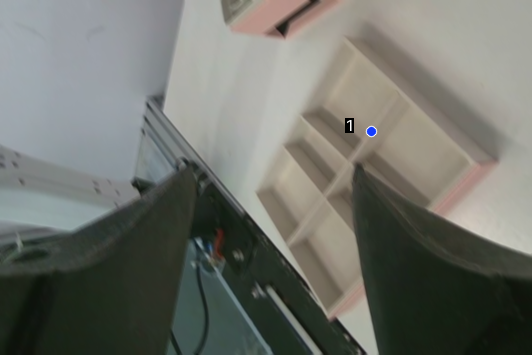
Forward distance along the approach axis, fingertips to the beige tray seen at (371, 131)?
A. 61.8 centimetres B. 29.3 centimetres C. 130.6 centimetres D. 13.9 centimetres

D. 13.9 centimetres

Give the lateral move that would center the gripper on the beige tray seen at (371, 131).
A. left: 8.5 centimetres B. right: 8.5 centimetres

B. right: 8.5 centimetres

